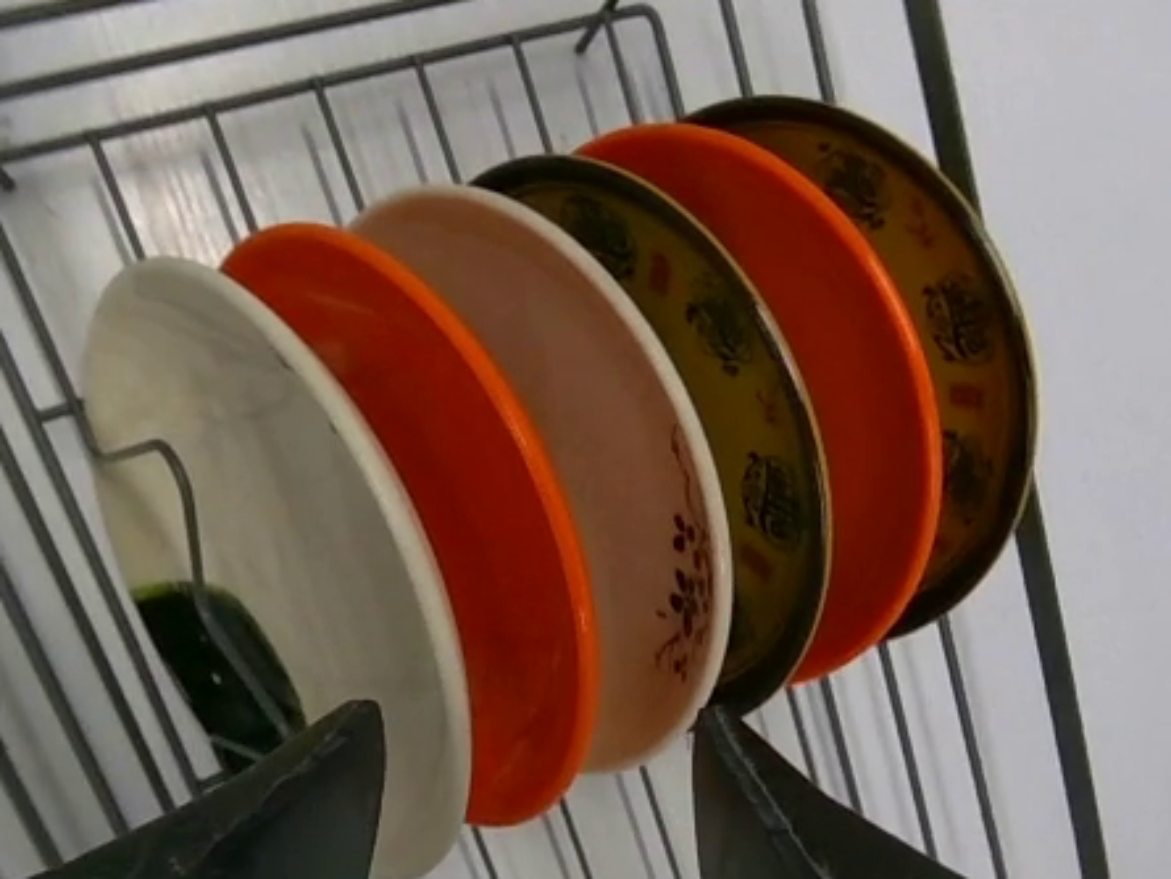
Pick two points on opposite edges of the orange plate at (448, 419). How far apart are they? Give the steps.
True span ≈ 12.2 cm
Edges: (324, 226), (570, 779)
Apparent span = √((570 - 324)² + (779 - 226)²) = 605 px
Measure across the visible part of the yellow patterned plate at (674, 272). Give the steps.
True span ≈ 11.6 cm
Edges: (581, 158), (805, 648)
Apparent span = √((805 - 581)² + (648 - 158)²) = 539 px
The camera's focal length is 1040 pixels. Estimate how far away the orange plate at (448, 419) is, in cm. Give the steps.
Distance from the camera = focal length × true span / apparent span = 1040 × 12.2 / 605 = 21.0 cm
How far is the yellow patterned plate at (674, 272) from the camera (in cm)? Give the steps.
Distance from the camera = focal length × true span / apparent span = 1040 × 11.6 / 539 = 22.4 cm
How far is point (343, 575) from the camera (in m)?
0.20
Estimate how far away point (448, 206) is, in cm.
21.8
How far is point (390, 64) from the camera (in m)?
0.30
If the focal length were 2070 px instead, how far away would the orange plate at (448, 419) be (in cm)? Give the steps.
Distance from the camera = focal length × true span / apparent span = 2070 × 12.2 / 605 = 41.7 cm
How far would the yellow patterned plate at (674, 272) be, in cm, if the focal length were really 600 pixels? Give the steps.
Distance from the camera = focal length × true span / apparent span = 600 × 11.6 / 539 = 12.9 cm
